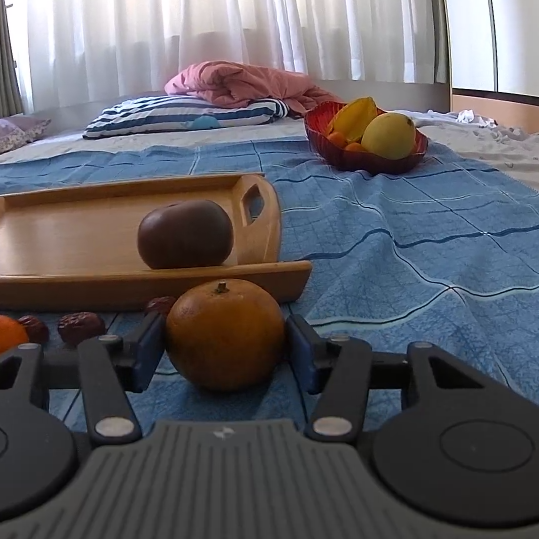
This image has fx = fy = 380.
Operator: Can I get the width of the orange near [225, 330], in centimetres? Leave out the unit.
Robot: 4.2
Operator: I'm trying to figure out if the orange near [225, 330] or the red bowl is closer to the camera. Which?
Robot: orange
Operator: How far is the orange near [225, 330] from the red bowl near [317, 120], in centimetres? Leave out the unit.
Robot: 58.7
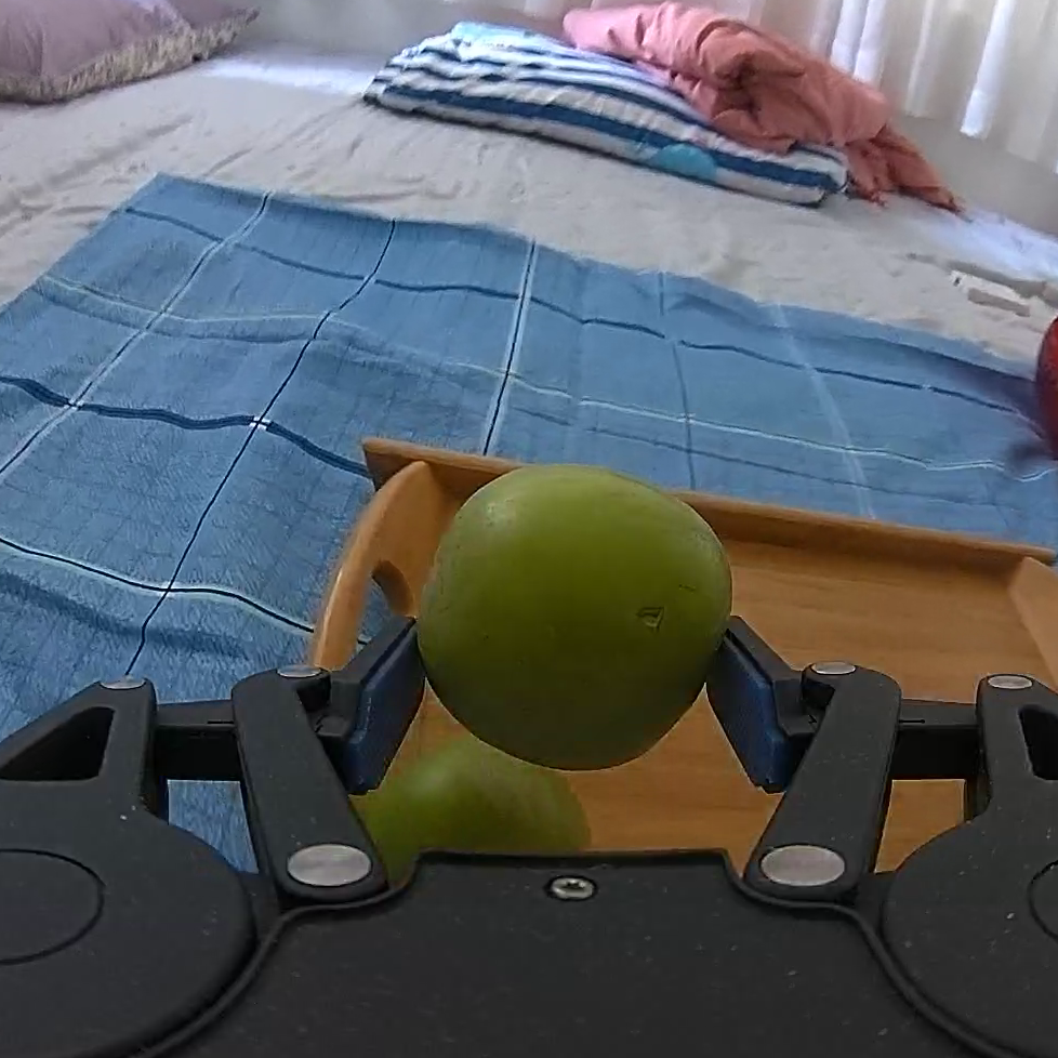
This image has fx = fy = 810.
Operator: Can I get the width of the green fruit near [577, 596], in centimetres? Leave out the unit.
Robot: 4.8
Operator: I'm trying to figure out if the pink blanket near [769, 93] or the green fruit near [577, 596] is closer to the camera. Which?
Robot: green fruit
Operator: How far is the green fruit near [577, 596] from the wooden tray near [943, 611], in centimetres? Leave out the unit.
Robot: 30.8
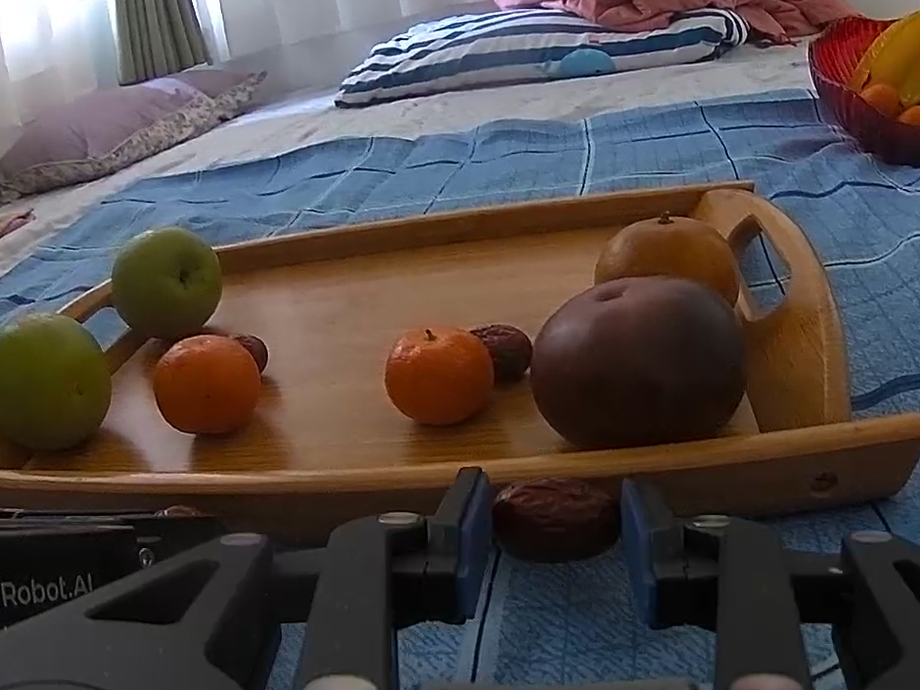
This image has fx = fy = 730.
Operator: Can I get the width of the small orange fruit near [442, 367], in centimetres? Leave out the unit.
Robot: 3.7
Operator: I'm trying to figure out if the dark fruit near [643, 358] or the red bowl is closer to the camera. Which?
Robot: dark fruit
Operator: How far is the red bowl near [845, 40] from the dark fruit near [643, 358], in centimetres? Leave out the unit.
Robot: 51.0
